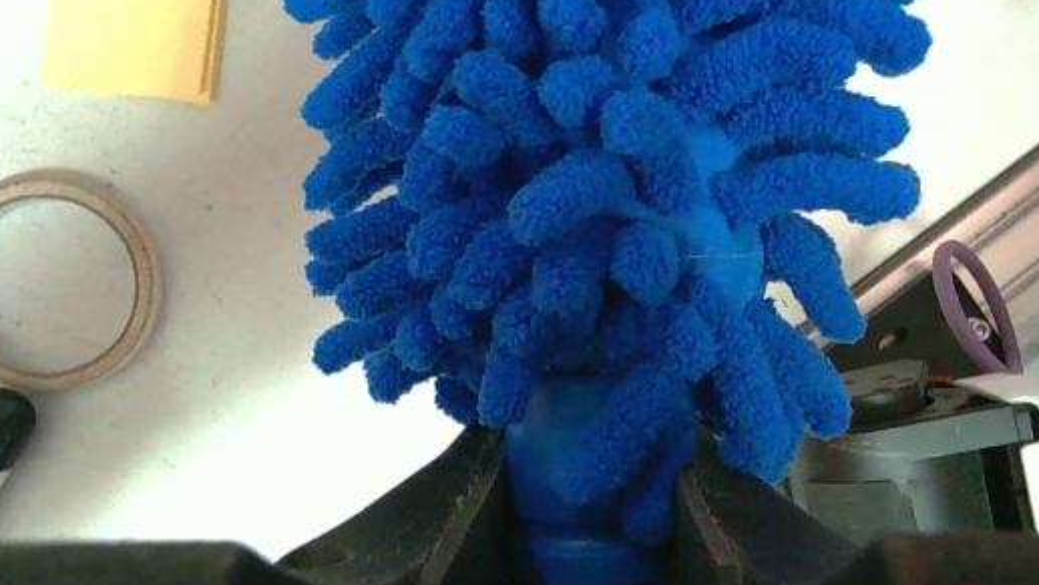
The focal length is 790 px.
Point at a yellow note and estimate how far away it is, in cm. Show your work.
Position in the image: (123, 37)
Endpoints: (48, 28), (218, 43)
Span in the image = √((218 - 48)² + (43 - 28)²) = 171 px
Physical span ≈ 7.6 cm
Distance = focal length × physical span / span in the image = 790 × 7.6 / 171 = 35.1 cm
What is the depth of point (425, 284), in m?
0.114
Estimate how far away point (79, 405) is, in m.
0.352
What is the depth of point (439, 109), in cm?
9.9
